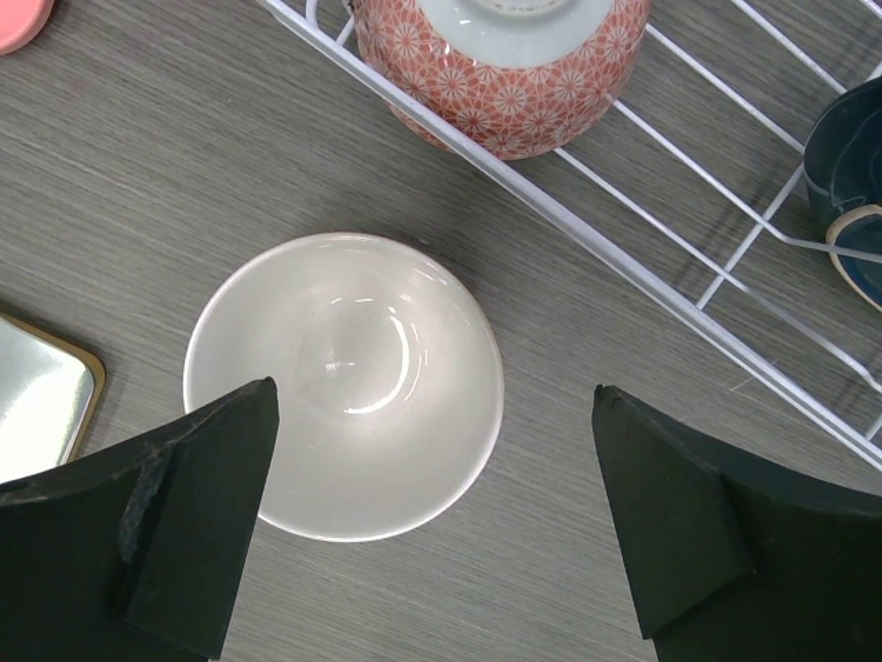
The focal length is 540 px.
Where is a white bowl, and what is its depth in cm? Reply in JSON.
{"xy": [375, 344], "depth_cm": 25.0}
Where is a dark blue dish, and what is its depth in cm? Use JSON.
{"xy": [844, 148], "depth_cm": 18.5}
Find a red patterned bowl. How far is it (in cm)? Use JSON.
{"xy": [521, 75], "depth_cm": 17.9}
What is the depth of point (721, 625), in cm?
8.1
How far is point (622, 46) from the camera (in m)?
0.18
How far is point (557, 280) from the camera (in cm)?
25.6
